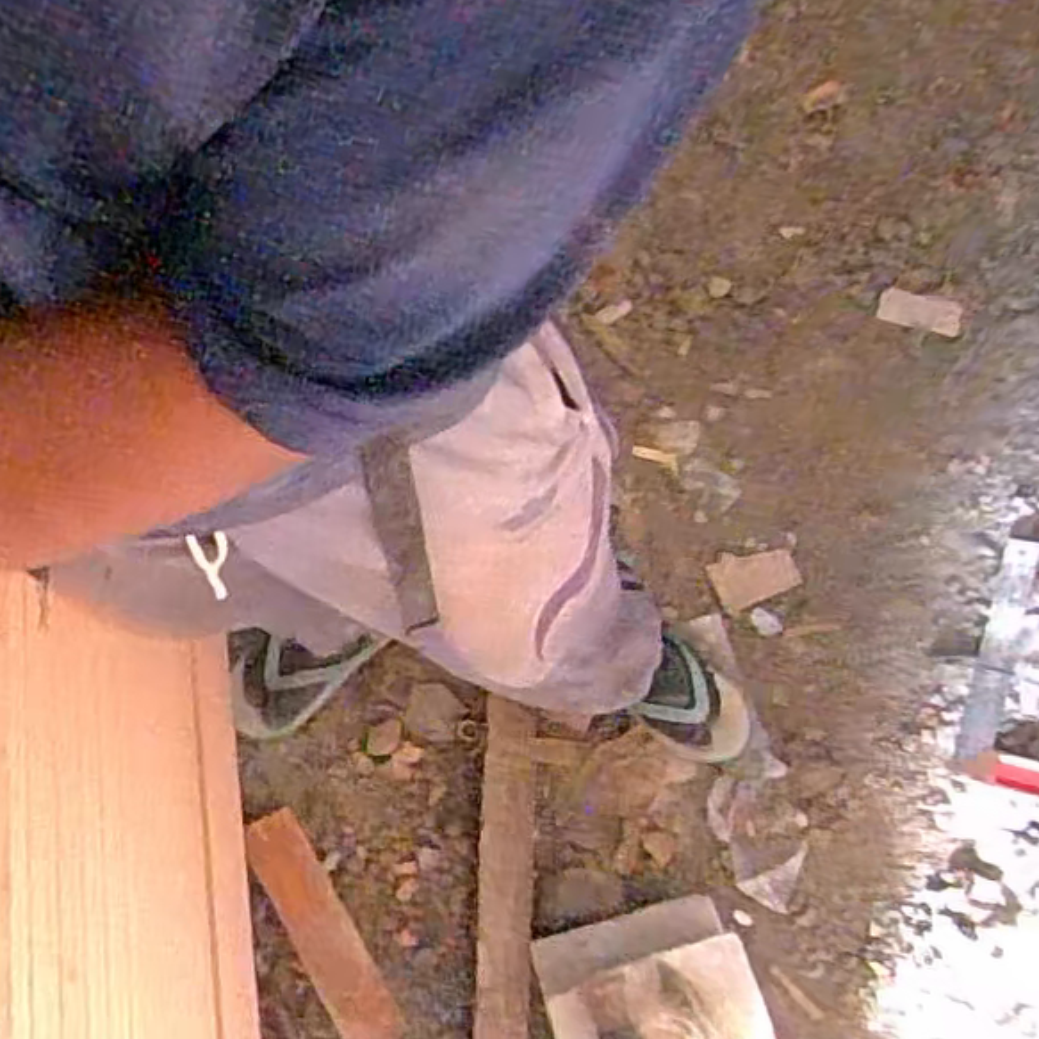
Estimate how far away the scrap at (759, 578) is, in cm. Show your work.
Opposite edges: (713, 592), (793, 555)
Real size ≈ 10.8 cm
Apparent size = √((793 − 713)² + (592 − 555)²) = 88 px
Focal length ≈ 1060 px
Distance = focal length × real size / apparent size = 1060 × 10.8 / 88 = 130.1 cm
